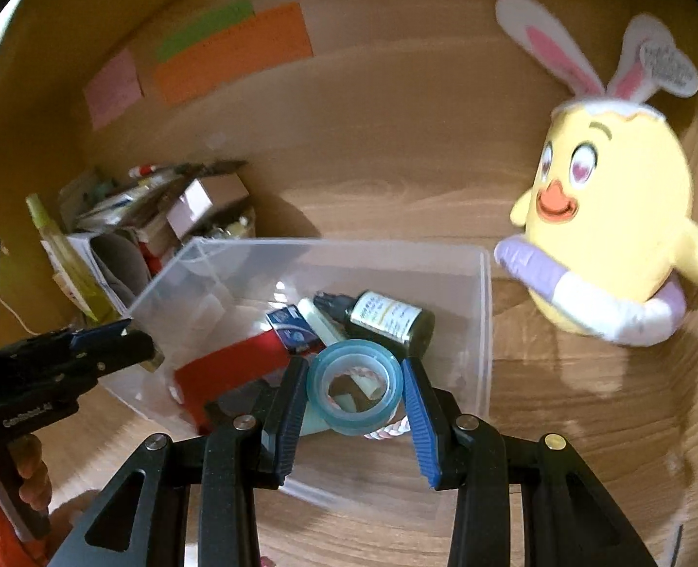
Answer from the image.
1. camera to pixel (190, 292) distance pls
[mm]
Roughly 258 mm from the viewpoint.
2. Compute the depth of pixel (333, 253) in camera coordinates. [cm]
Estimated at 22.0 cm.
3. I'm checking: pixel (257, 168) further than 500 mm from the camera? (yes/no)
No
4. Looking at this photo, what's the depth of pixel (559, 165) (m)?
Maybe 0.152 m.
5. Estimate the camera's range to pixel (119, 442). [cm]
18.8 cm or so.
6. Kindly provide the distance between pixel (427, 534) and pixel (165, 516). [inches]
5.7 in
